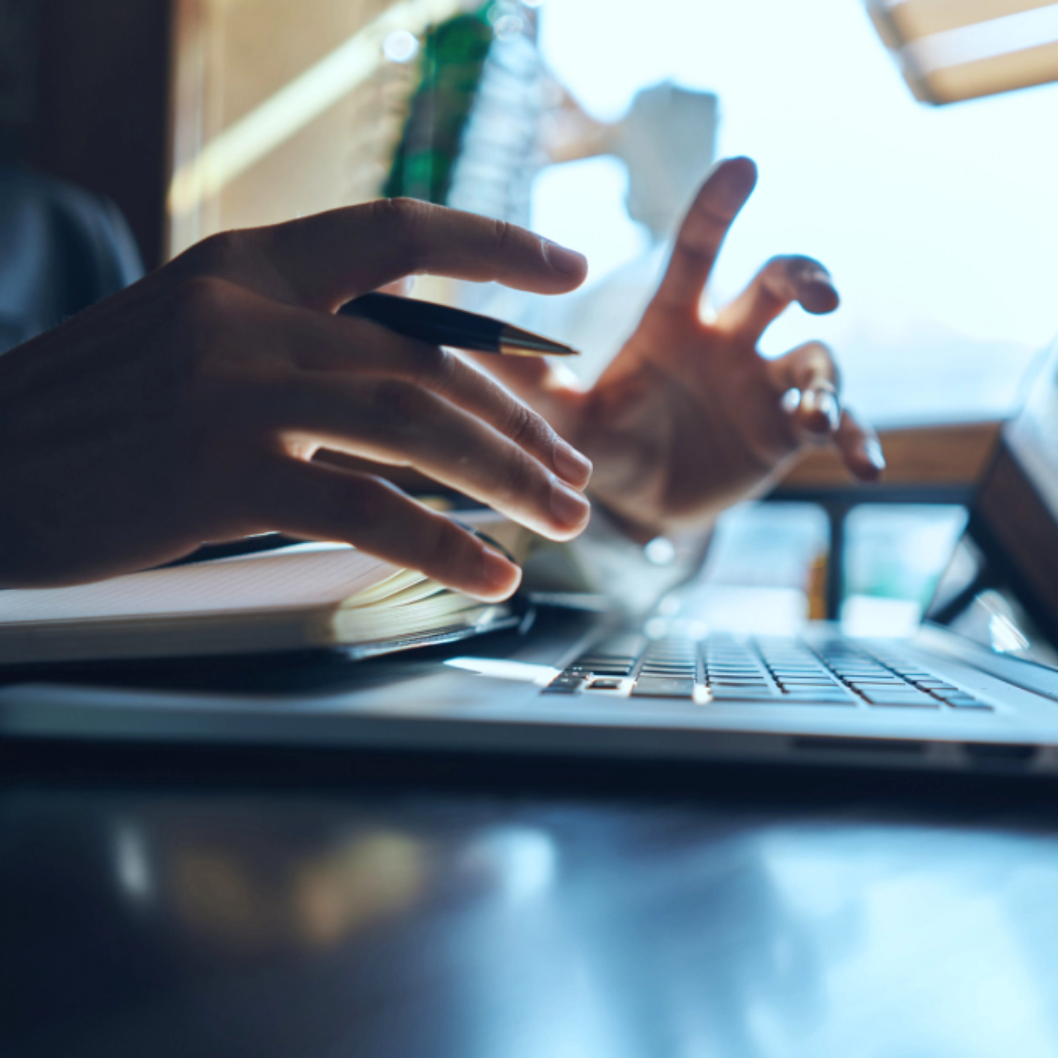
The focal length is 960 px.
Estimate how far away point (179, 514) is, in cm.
23.6
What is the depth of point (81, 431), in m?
0.235
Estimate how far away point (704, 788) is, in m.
0.197
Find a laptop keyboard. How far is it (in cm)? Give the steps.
Position in the image: (760, 672)
Edges: (560, 672), (990, 707)
Span in the image = √((990 − 560)² + (707 − 672)²) = 431 px
Physical span ≈ 11.3 cm
Depth = focal length × physical span ÷ span in the image = 960 × 11.3 ÷ 431 = 25.2 cm
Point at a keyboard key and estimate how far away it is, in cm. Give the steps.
Position in the image: (903, 699)
Edges: (864, 696), (938, 704)
Span in the image = √((938 − 864)² + (704 − 696)²) = 74 px
Physical span ≈ 1.7 cm
Depth = focal length × physical span ÷ span in the image = 960 × 1.7 ÷ 74 = 22.1 cm
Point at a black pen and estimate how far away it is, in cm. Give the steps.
Position in the image: (453, 327)
Edges: (344, 305), (578, 355)
Span in the image = √((578 − 344)² + (355 − 305)²) = 239 px
Physical span ≈ 5.8 cm
Depth = focal length × physical span ÷ span in the image = 960 × 5.8 ÷ 239 = 23.3 cm
